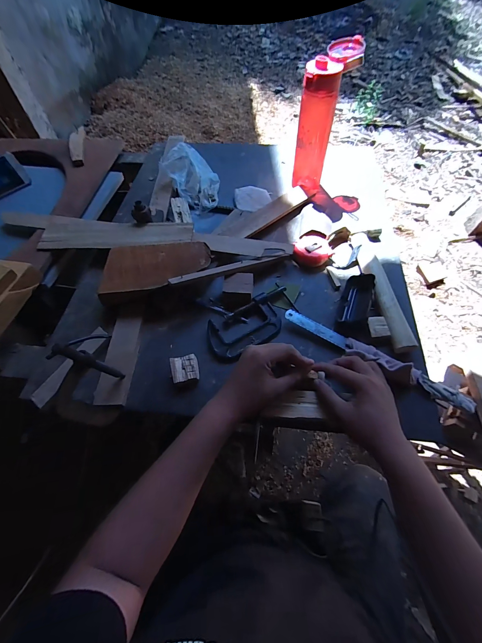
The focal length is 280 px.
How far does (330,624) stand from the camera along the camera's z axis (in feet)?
1.897

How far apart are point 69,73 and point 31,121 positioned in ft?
2.770

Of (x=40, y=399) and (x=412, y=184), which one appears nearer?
(x=40, y=399)

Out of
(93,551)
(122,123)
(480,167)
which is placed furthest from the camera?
(480,167)

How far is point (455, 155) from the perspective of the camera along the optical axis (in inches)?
80.78

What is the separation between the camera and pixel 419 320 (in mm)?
1399

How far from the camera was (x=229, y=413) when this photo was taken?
0.358 metres

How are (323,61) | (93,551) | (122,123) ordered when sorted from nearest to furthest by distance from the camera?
(93,551), (323,61), (122,123)

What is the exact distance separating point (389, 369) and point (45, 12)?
2183mm

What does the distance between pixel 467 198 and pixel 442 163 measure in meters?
0.406

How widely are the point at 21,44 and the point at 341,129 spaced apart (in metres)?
1.979

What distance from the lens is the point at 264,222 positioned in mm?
600

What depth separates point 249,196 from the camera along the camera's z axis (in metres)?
0.668

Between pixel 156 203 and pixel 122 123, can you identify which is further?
pixel 122 123

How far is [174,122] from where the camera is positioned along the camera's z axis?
1.903 m

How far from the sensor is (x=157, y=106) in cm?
202.6

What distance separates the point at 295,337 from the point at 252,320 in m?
0.082

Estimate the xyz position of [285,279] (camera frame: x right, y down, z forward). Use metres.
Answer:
(0.088, -0.082, 0.547)

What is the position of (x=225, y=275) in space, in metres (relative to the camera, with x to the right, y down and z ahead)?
(-0.028, -0.084, 0.510)

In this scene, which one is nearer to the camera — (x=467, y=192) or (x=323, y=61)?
(x=323, y=61)

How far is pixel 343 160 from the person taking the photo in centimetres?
199.8

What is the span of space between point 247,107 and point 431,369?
2.321 m

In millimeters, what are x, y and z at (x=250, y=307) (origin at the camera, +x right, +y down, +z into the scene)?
(16, -25, 500)
